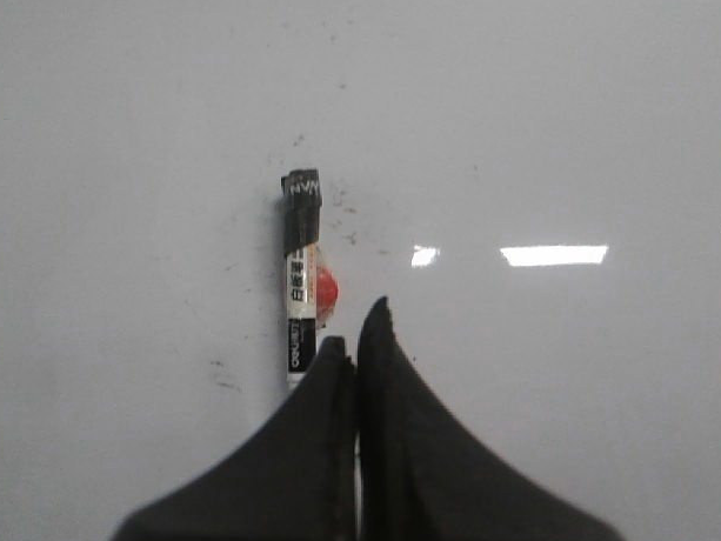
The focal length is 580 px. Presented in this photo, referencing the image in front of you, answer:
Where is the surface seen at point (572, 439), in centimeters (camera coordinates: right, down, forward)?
(11.2, 8.9, 31.2)

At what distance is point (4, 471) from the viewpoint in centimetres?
30.7

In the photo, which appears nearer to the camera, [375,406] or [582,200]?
[375,406]

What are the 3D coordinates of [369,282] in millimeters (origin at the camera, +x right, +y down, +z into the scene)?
(5, 7, 325)

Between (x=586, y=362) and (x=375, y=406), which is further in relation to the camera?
(x=586, y=362)

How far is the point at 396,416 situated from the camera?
0.087 meters

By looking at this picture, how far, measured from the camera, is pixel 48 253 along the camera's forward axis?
327mm

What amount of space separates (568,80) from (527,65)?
0.086 feet

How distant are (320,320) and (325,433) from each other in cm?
23.0

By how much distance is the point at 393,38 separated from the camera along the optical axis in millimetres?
355

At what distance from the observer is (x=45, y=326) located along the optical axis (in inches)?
12.53

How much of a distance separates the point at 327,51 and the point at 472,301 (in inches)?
6.96

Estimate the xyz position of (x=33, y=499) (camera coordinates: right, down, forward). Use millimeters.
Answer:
(-170, 119, 308)

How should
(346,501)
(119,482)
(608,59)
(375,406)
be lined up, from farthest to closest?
(608,59), (119,482), (375,406), (346,501)

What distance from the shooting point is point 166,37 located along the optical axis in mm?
355

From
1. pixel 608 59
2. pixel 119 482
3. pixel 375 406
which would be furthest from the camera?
pixel 608 59

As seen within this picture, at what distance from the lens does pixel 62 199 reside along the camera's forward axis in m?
0.334

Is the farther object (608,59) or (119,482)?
(608,59)

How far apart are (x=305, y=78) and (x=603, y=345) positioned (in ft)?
0.761

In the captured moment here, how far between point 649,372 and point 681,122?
14.7 centimetres

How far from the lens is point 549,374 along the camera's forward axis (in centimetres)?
31.5

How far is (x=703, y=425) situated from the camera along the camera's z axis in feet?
1.016

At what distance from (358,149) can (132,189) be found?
13.4cm
